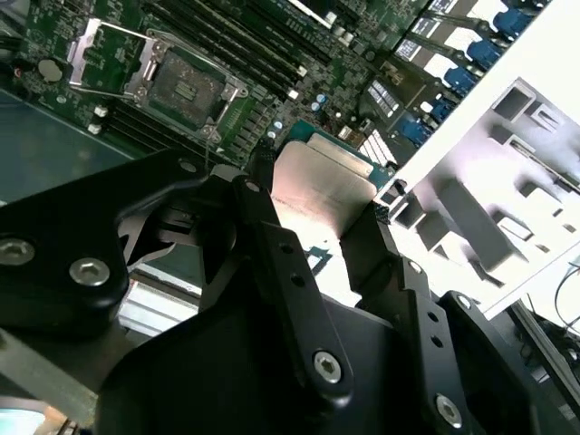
* **the surface at (x=175, y=20) vs the surface at (x=578, y=195) closest:** The surface at (x=175, y=20).
* **point-to-point distance the surface at (x=573, y=333)–the surface at (x=407, y=298):** 213.4 centimetres.
* **the surface at (x=510, y=331) camera distance:** 183.0 centimetres.
